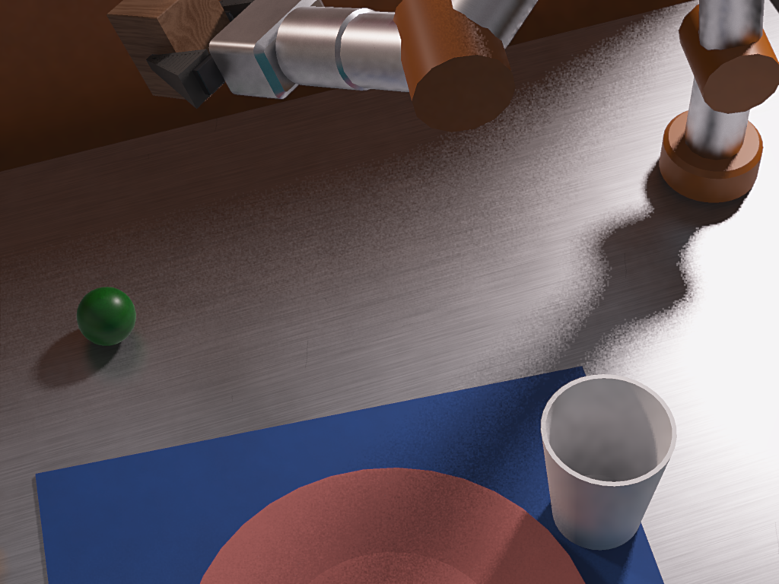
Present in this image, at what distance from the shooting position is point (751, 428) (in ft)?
3.98

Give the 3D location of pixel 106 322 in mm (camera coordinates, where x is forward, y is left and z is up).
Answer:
(1238, 202, -21)

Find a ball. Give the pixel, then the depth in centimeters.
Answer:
[106,315], 123.7 centimeters

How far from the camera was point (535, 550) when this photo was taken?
1132 mm

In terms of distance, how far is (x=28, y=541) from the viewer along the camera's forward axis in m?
1.17

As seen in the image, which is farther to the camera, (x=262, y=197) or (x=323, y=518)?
(x=262, y=197)

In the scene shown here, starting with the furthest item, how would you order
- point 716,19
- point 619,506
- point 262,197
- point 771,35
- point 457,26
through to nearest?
point 771,35 → point 262,197 → point 716,19 → point 619,506 → point 457,26

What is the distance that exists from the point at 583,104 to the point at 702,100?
14.8 centimetres

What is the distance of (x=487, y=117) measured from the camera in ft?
3.24

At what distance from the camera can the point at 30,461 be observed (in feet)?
3.95

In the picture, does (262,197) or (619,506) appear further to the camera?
(262,197)

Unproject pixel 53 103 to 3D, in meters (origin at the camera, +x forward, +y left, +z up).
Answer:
(1.400, 0.271, 0.153)

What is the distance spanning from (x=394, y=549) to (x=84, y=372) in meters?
0.27

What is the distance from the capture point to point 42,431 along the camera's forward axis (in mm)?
1221

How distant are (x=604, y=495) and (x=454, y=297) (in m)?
0.26

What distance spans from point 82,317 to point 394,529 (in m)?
0.28

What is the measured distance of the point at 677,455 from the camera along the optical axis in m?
1.20

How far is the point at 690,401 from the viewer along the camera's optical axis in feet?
4.03
